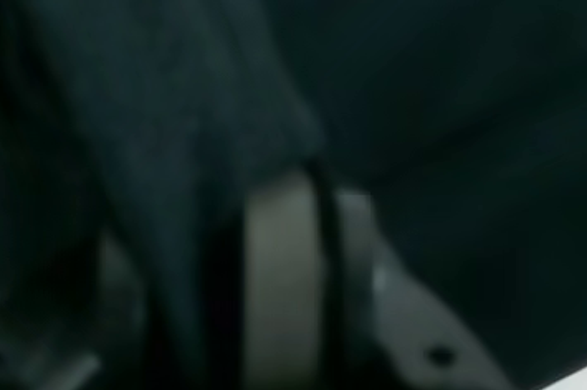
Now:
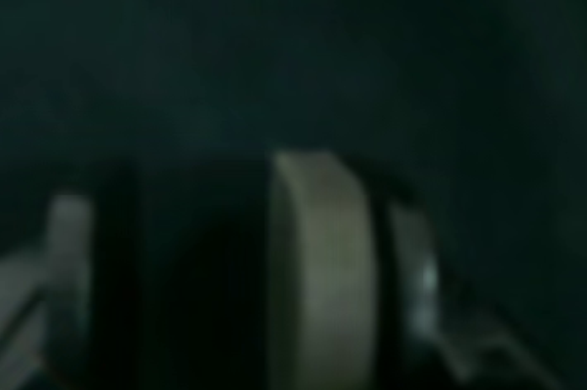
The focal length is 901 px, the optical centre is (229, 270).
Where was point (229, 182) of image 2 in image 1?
out of view
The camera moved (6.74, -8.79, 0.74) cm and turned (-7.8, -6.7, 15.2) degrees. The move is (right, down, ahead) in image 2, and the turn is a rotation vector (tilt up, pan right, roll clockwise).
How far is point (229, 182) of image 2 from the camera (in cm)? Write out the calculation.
In image 1: out of view, so can't triangulate
Estimated depth ≈ 14.8 cm
